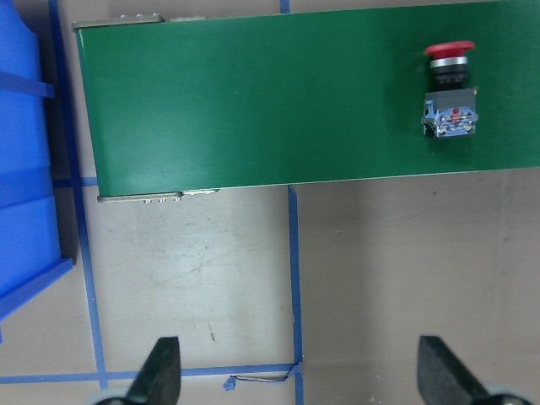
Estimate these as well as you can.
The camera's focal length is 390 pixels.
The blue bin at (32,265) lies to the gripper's left.
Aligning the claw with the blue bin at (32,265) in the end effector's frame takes 248 mm to the left and 26 mm down.
